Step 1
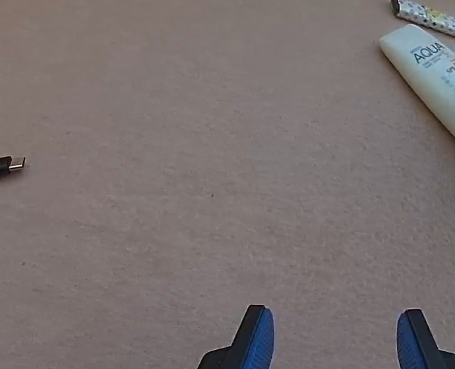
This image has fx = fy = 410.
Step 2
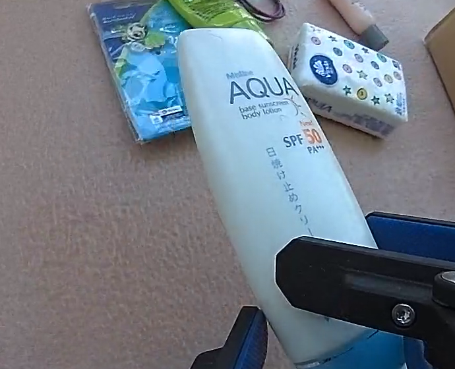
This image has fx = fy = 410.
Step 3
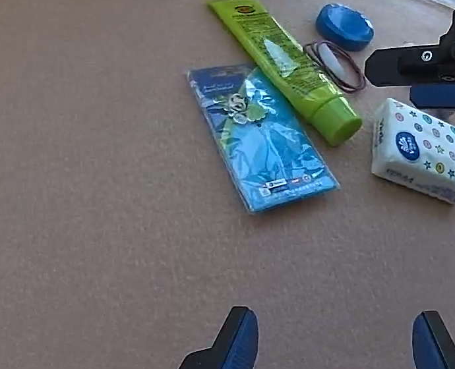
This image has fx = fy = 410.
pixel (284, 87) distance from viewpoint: 256 millimetres
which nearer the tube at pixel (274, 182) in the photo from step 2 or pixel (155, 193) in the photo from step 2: the tube at pixel (274, 182) in the photo from step 2
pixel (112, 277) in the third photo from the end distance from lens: 170 millimetres
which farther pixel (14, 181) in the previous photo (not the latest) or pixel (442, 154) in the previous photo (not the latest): pixel (442, 154) in the previous photo (not the latest)
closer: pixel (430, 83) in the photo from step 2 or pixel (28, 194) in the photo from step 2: pixel (28, 194) in the photo from step 2
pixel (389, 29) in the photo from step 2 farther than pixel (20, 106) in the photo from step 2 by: 125 millimetres
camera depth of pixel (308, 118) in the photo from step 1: 225 millimetres
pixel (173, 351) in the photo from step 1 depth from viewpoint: 158 millimetres
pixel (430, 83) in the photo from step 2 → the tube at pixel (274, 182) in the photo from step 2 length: 254 millimetres
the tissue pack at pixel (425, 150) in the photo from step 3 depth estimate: 237 millimetres
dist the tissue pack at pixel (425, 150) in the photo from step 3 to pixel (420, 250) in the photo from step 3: 65 millimetres
